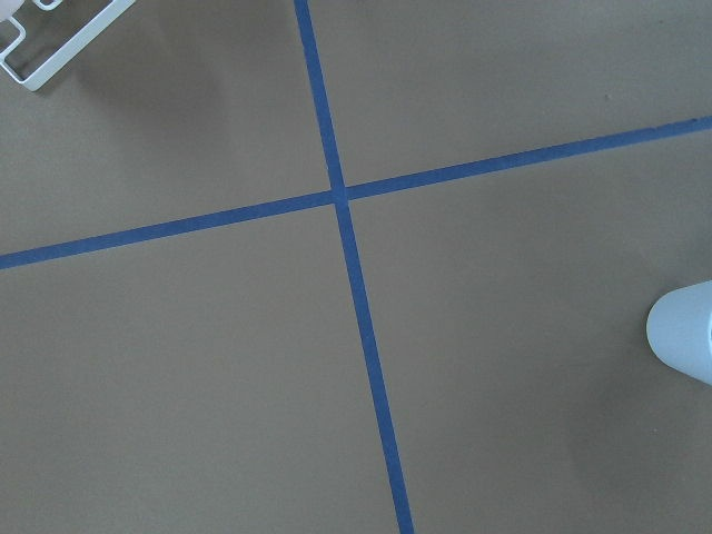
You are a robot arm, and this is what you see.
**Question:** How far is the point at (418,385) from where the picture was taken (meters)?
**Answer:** 0.367 meters

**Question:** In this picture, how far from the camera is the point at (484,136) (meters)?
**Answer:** 0.375 meters

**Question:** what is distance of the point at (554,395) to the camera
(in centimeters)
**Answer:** 36.6 centimeters

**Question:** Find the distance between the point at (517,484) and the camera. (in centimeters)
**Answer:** 36.3 centimeters

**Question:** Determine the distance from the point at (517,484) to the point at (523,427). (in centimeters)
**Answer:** 4.0 centimeters

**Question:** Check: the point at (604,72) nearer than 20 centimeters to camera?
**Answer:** no

